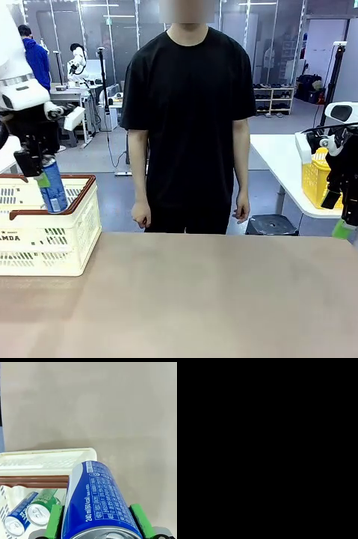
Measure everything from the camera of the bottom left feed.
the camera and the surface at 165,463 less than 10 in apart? no
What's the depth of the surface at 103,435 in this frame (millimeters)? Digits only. 441
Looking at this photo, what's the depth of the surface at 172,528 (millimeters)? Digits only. 465
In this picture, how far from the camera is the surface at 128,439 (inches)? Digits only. 17.1
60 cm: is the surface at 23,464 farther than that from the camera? no
